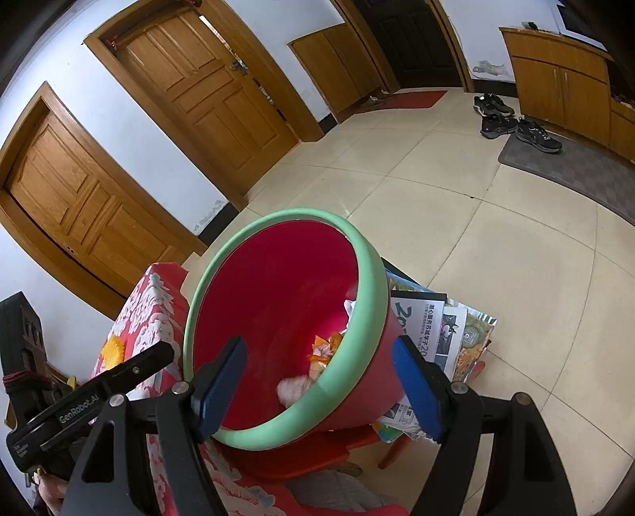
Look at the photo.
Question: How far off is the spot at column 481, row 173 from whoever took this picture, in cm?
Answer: about 80.2 cm

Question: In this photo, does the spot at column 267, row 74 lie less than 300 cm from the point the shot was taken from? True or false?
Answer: true

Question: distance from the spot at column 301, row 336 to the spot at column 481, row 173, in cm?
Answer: about 98.4 cm

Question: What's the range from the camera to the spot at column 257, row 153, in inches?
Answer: about 73.3 in

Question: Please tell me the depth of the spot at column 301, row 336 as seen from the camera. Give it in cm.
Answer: about 42.6 cm

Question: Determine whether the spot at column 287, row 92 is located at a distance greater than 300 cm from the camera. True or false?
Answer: false

